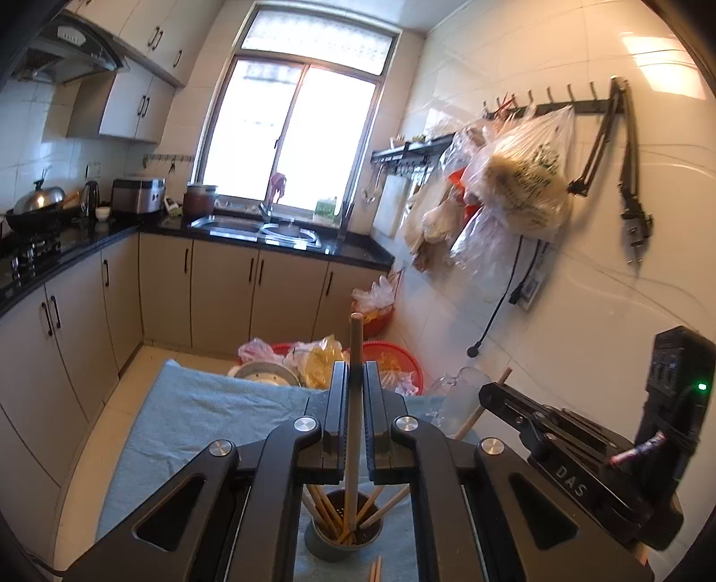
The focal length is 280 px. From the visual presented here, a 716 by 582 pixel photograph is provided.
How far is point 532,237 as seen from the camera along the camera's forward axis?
54.3cm

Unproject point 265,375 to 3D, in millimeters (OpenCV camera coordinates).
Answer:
(-301, 256, 855)

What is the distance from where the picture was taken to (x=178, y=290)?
4.283ft

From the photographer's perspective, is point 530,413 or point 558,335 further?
point 558,335

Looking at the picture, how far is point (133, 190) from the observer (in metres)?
1.00

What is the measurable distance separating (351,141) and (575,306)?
1811mm

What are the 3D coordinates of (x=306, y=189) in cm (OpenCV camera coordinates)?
(-35.6, -77.9, 185.0)

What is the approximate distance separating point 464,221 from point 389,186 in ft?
2.82

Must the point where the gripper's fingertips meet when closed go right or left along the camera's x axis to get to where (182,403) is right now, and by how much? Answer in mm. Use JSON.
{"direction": "left", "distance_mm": 324}

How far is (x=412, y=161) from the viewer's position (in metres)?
1.34

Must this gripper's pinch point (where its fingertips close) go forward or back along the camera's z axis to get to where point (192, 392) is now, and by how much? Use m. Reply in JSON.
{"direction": "forward", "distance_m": 0.315}

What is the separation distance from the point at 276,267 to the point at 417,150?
35.92 inches

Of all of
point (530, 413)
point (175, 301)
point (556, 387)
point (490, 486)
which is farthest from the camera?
point (175, 301)

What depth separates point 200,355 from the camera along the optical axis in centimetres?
149.9

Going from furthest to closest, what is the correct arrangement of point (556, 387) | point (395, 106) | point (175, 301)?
point (395, 106) → point (175, 301) → point (556, 387)

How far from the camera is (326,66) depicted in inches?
57.50

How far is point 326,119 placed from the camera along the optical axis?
1.66m

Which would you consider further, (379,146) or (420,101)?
(379,146)

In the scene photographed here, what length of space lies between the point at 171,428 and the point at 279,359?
552 mm

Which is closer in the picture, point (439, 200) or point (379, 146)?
point (439, 200)

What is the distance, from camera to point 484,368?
28.38 inches

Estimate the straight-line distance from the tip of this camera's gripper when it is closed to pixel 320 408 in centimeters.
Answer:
4.2

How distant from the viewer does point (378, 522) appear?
0.24m

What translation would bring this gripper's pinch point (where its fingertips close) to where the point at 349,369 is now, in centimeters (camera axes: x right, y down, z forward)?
(-0.3, -0.3, -1.0)

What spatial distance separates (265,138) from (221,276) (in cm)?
106.5

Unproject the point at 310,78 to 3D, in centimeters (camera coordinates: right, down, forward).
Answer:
(-32.8, -158.5, 149.5)

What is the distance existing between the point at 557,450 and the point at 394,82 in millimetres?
2198
